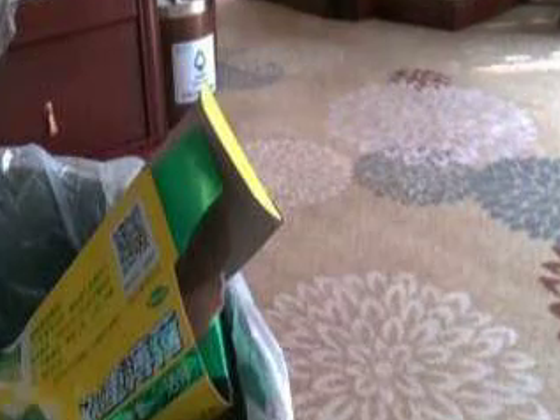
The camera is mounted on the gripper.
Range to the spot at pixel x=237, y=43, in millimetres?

Roughly 2393 mm from the viewpoint.

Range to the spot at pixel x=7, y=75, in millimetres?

Roughly 1125 mm from the viewpoint.

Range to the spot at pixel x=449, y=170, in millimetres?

Roughly 1392 mm from the viewpoint.

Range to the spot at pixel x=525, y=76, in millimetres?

Roughly 1943 mm from the viewpoint.

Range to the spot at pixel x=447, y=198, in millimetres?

Roughly 1272 mm from the viewpoint.

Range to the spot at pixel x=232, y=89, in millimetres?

Roughly 1938 mm from the viewpoint.

